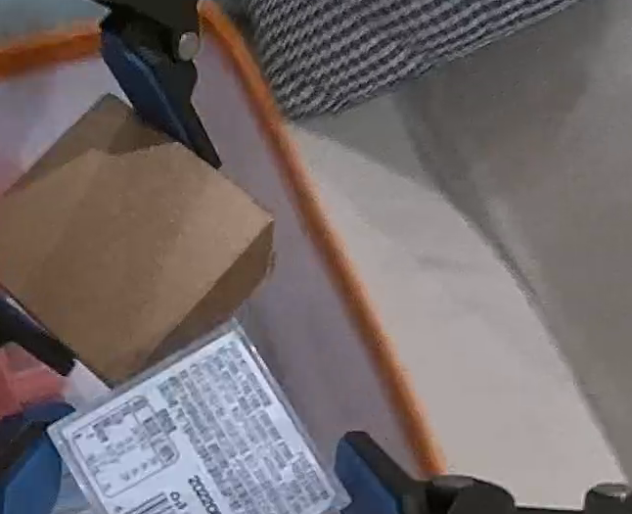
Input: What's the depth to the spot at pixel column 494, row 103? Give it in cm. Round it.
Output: approximately 48 cm
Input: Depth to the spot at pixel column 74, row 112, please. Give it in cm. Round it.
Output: approximately 32 cm
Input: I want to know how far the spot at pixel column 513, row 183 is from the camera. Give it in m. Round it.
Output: approximately 0.48 m
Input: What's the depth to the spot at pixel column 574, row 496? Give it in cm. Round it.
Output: approximately 41 cm
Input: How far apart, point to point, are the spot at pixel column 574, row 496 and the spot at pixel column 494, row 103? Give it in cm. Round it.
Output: approximately 25 cm
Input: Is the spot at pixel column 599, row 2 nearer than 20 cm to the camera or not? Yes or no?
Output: no
